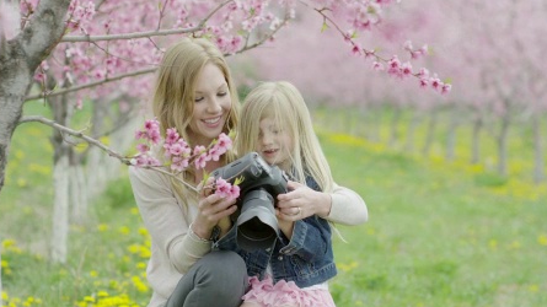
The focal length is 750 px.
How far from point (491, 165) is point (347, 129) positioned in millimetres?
16445

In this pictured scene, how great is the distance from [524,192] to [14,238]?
10.6m

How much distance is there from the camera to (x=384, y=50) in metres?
3.06

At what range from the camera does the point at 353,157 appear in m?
21.2

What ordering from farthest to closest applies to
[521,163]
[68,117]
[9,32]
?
[521,163], [68,117], [9,32]

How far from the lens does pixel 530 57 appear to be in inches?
771

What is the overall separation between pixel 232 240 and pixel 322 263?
0.47 m

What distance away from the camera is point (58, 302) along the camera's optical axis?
16.6ft

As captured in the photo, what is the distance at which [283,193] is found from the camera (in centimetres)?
307

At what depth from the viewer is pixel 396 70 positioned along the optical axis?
2941 millimetres

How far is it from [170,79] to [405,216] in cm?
840

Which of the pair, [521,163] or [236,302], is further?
[521,163]

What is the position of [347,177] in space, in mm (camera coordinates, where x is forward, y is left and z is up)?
(16446, -1617, -525)

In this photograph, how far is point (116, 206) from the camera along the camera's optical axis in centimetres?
949

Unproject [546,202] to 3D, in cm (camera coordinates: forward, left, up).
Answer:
(1355, -499, -89)

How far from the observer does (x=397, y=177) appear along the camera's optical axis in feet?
55.7

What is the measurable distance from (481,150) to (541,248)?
23622mm

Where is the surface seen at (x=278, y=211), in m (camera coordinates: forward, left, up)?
(3.06, -0.02, -0.24)

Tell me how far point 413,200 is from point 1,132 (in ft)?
35.6

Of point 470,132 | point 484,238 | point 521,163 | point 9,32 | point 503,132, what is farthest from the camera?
point 470,132

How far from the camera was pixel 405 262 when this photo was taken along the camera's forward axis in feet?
25.7

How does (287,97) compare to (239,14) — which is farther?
(239,14)

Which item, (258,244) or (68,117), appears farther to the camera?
(68,117)
